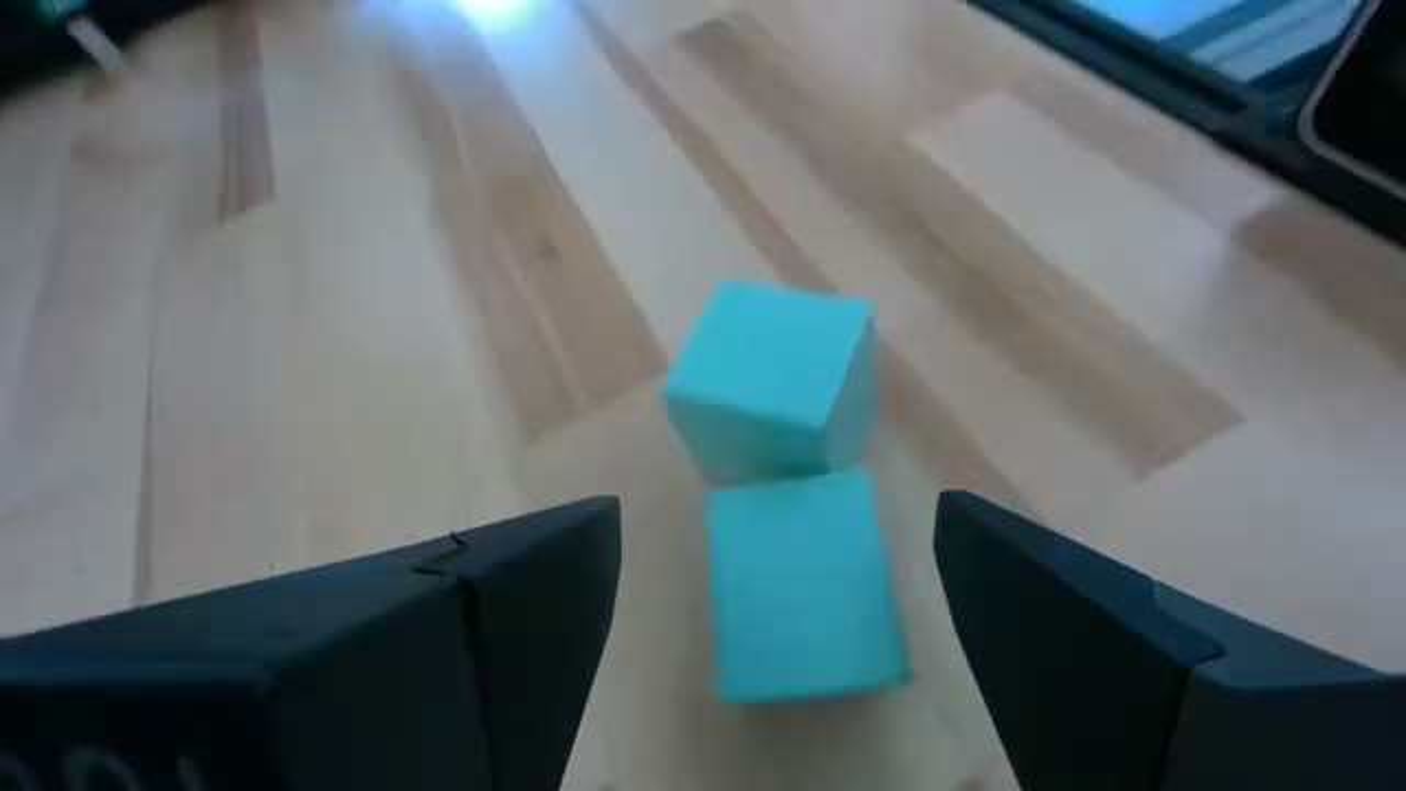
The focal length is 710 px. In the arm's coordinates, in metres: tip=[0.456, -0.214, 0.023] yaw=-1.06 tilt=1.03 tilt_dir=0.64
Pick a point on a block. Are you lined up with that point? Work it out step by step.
Block: at (807, 625)
Where the gripper would land, going straight down: (780, 541)
Error right in the image ≈ 0.002 m
Error up in the image ≈ -0.014 m
Image right, in the arm's axes = (cos(yaw), sin(yaw)) = (cos(-1.06), sin(-1.06)) = (0.489, -0.872)
Image up, in the arm's axes = (-sin(yaw), cos(yaw)) = (0.872, 0.489)
Move = error right × image right + error up × image up = 0.002 × (0.489, -0.872) + (-0.014) × (0.872, 0.489) = (-0.011, -0.009) m
Goal = tip + move = (0.456, -0.214) + (-0.011, -0.009) = (0.445, -0.223) m
Length of the move = √((-0.011)² + (-0.009)²) = 0.014 m
Lined up (within 0.02 m)? 0.014 < 0.02, so yes
